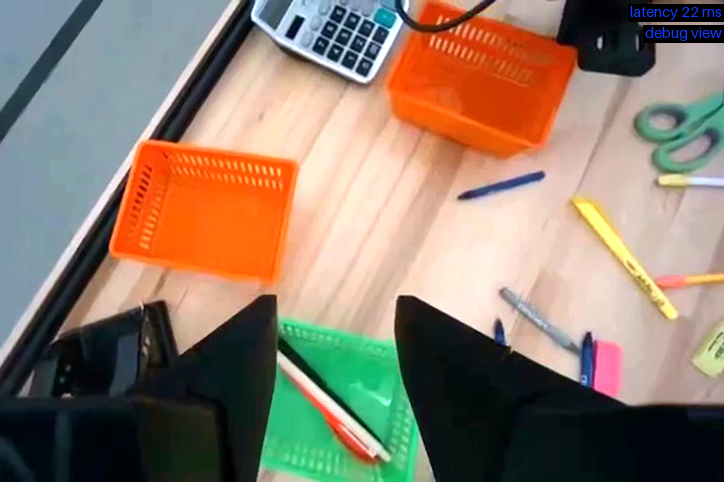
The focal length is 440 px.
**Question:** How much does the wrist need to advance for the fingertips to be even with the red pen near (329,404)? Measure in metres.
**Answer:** ~0.207m

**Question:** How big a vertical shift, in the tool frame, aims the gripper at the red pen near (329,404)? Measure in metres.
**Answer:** down 0.202m

